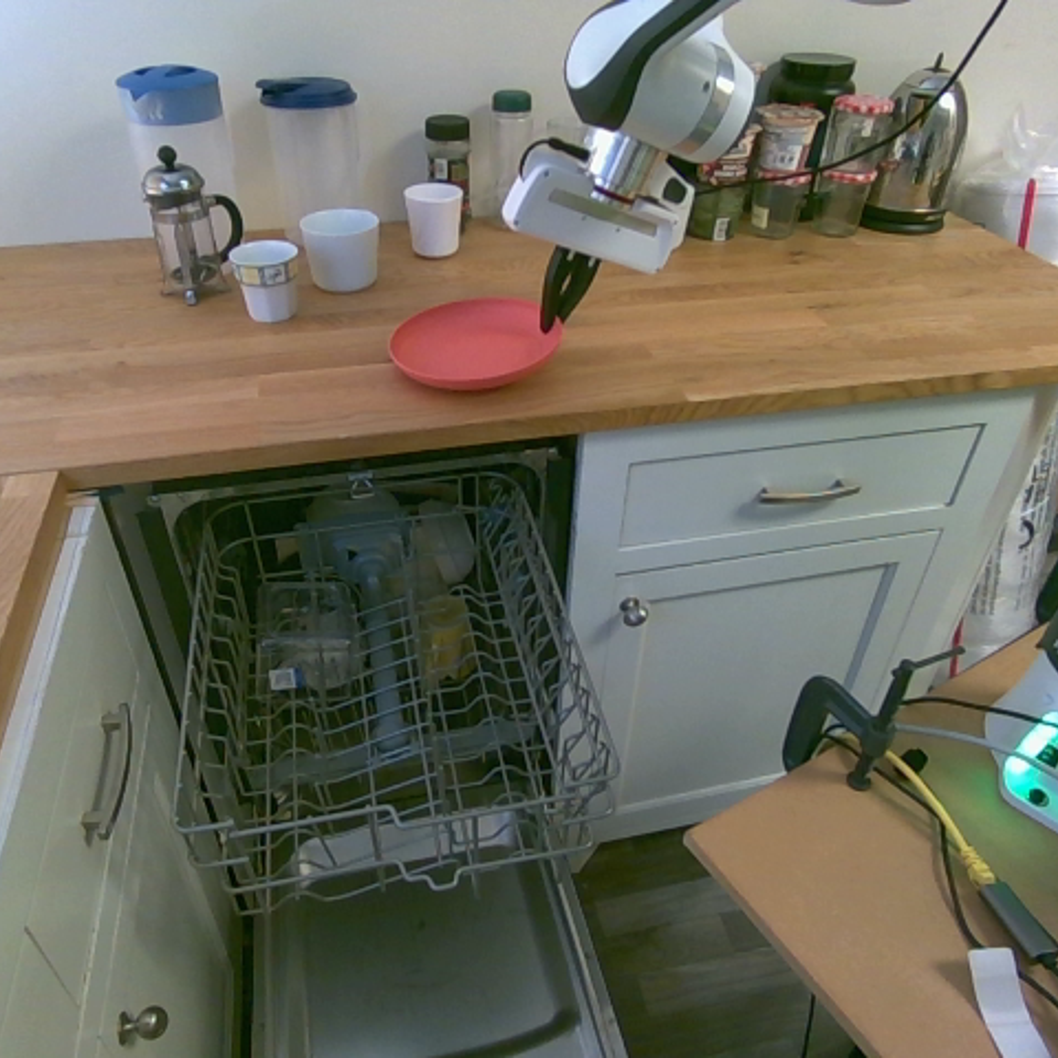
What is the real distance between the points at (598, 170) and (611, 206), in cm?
4.9
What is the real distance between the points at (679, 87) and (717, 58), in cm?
4.9
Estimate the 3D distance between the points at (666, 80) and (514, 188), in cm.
20.3
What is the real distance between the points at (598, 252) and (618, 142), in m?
0.117
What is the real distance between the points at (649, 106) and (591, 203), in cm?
16.6
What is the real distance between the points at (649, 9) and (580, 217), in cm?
24.0
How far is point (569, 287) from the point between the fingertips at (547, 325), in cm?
5.1
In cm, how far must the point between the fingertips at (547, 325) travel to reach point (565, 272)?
6.8
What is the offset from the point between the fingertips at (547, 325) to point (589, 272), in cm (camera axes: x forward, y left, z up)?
-3.7, -4.4, 5.0
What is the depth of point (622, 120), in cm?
75.2
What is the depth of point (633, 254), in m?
0.950
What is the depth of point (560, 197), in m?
0.887
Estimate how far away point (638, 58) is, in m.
0.701
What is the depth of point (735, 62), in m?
0.757
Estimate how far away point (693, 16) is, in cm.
66.0
